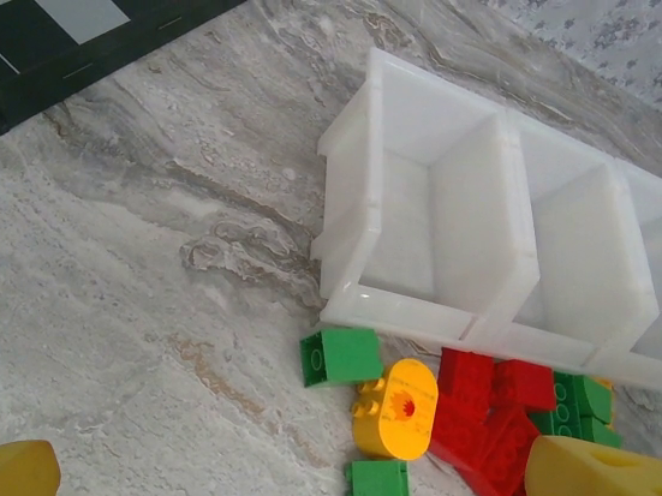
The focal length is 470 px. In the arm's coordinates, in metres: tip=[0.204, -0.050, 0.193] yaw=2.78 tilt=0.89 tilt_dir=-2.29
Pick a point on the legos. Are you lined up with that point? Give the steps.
Legos: at (479, 414)
Going straight down, the gripper lands at: (150, 469)
Error right in the picture ≈ 0.218 m
Error up in the picture ≈ 0.037 m
Picture right, in the arm's axes = (cos(yaw), sin(yaw)) = (cos(2.78), sin(2.78)) = (-0.935, 0.354)
Picture up, in the arm's axes = (-sin(yaw), cos(yaw)) = (-0.354, -0.935)
Move = error right · picture right + error up · picture up = 0.218 · (-0.935, 0.354) + 0.037 · (-0.354, -0.935) = (-0.217, 0.043) m
New position = tip + move = (0.204, -0.050) + (-0.217, 0.043) = (-0.013, -0.007) m
Length of the move = √((-0.217)² + 0.043²) = 0.221 m
Lined up (within 0.02 m)? 0.221 ≥ 0.02, so no
